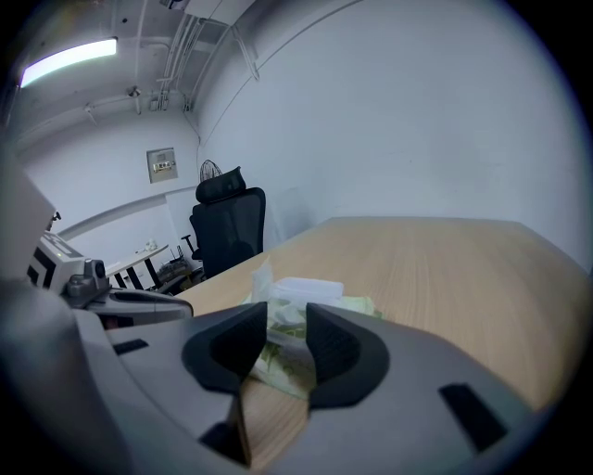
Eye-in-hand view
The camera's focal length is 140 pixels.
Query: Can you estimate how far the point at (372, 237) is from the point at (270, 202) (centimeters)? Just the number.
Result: 94.4
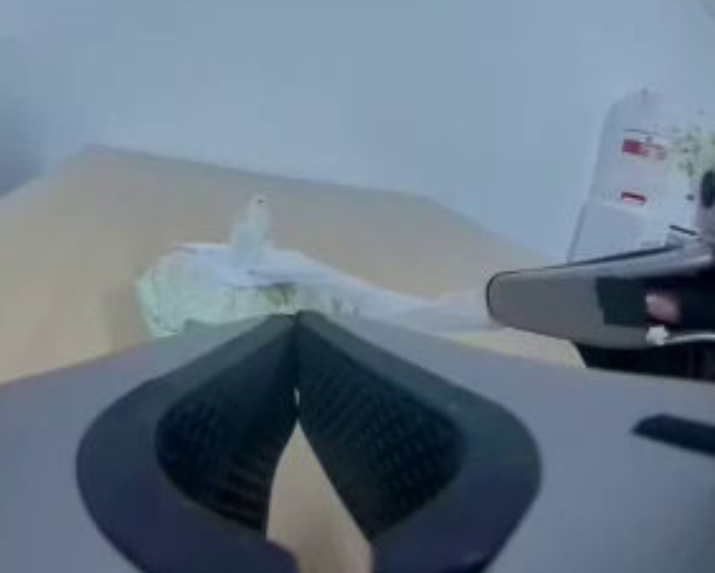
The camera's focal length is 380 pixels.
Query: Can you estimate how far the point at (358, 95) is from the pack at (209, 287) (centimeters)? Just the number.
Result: 88.4
